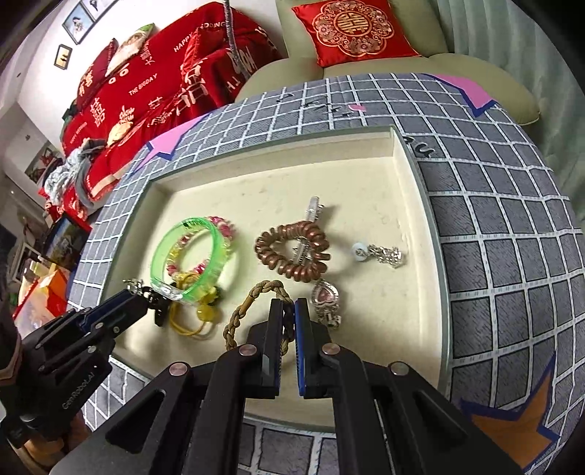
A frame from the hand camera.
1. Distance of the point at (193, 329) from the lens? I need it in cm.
16.1
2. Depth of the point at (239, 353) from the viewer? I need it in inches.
2.9
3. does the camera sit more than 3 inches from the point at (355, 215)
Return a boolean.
true
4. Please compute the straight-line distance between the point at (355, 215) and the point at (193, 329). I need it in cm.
15.5
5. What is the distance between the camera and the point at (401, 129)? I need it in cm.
19.7
